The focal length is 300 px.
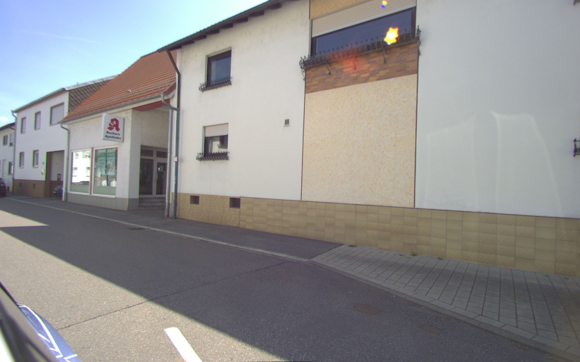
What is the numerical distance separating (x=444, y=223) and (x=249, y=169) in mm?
5978

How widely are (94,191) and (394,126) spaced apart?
17.2 meters

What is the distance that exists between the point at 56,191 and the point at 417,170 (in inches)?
940

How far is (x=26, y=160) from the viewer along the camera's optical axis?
1009 inches

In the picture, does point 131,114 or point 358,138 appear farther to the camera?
point 131,114

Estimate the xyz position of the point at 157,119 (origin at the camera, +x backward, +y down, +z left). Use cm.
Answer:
(-1619, -314, 689)

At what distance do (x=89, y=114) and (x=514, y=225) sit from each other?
19.2m

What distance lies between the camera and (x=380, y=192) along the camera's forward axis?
7502 mm

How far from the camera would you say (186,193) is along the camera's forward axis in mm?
12154

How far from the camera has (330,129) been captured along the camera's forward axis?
330 inches

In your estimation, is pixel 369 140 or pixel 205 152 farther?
pixel 205 152

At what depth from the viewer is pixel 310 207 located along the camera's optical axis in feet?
28.4

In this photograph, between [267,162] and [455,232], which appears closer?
[455,232]

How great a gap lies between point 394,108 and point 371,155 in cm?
122

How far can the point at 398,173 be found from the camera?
23.8 feet

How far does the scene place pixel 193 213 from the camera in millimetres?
11873

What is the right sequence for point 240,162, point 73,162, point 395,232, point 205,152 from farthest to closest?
point 73,162 > point 205,152 > point 240,162 > point 395,232

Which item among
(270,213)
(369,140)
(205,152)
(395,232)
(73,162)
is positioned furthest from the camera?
(73,162)

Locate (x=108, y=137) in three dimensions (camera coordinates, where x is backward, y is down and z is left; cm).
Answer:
(-1495, -206, 879)

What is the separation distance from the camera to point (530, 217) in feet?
18.9

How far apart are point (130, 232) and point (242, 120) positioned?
5.04 meters

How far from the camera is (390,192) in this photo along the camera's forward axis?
735 cm

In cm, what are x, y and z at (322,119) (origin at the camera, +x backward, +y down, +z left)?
(-856, -167, -104)
